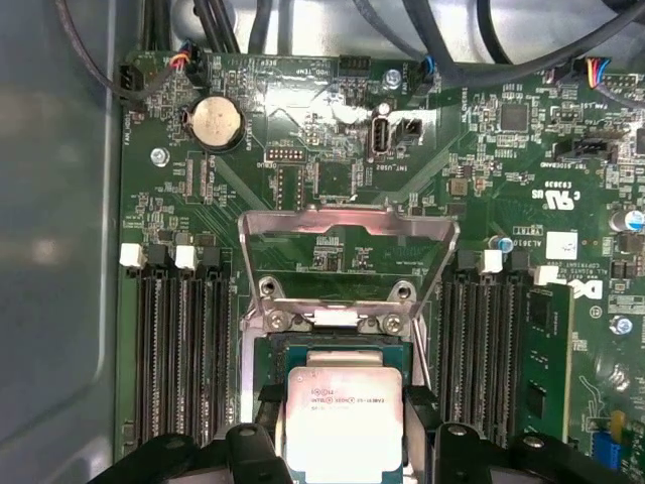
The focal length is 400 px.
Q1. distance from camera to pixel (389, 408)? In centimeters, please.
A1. 14.4 centimeters

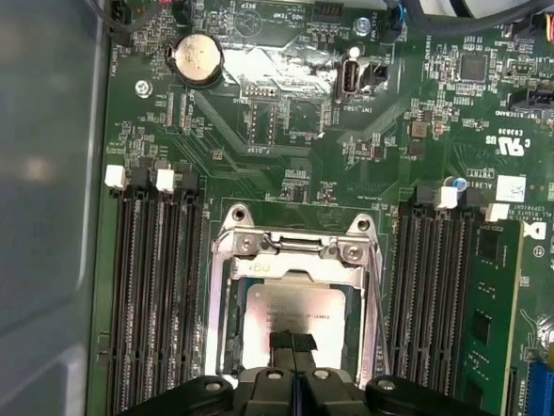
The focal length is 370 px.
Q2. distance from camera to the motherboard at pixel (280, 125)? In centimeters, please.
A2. 16.8 centimeters

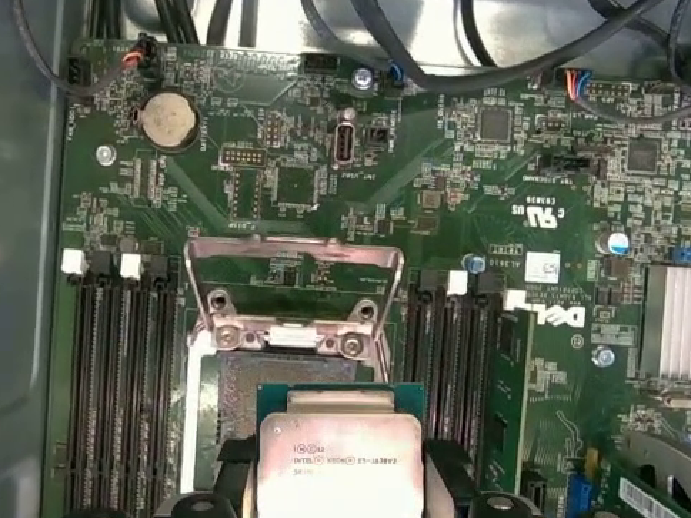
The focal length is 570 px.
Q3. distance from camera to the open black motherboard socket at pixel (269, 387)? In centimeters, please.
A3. 14.9 centimeters

